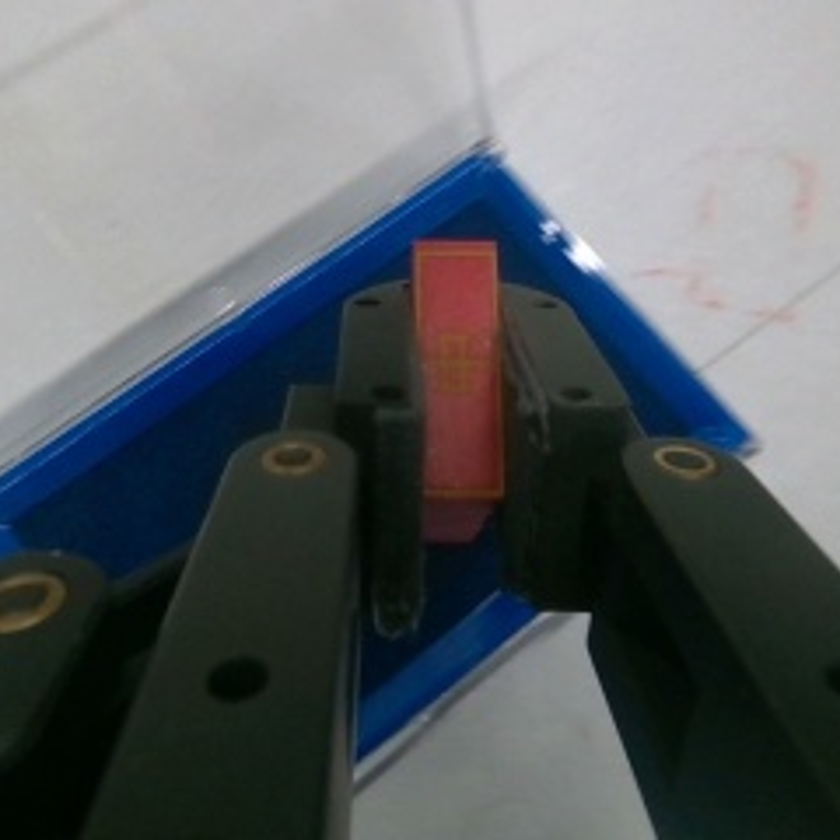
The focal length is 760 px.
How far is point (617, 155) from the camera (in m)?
0.18
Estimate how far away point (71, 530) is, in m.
0.14
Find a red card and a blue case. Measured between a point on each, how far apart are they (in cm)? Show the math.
Red card: pixel (460, 376), depth ≈ 10.3 cm
Blue case: pixel (180, 446), depth ≈ 14.9 cm
Difference in the image plane ≈ 5.2 cm
Depth difference = 14.9 - 10.3 = 4.6 cm
Straight-line distance = sqrt(difference in the image plane^2 + depth difference^2) = sqrt(5.2^2 + 4.6^2) = 6.9 cm
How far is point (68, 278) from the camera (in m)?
0.17
